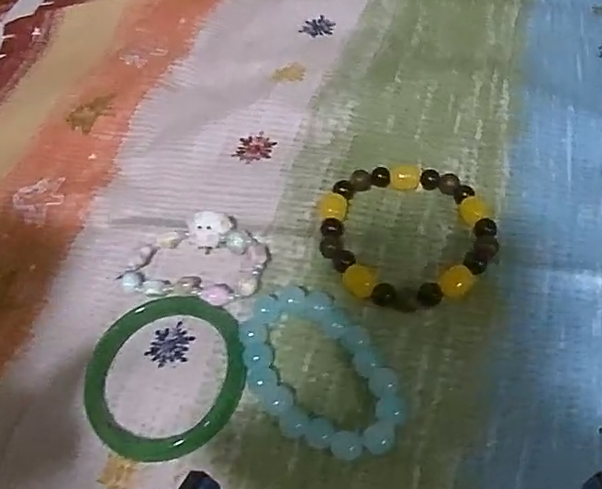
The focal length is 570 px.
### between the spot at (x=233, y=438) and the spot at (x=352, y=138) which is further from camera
The farther one is the spot at (x=352, y=138).

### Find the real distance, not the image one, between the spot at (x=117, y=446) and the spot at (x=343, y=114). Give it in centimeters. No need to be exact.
I get 20 cm.

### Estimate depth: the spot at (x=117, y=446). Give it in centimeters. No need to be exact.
It's roughly 22 cm from the lens.

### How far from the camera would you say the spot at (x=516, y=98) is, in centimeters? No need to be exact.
About 29 cm.

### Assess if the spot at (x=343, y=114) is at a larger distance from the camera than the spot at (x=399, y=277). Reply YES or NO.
YES.

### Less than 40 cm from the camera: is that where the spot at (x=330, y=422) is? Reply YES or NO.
YES.

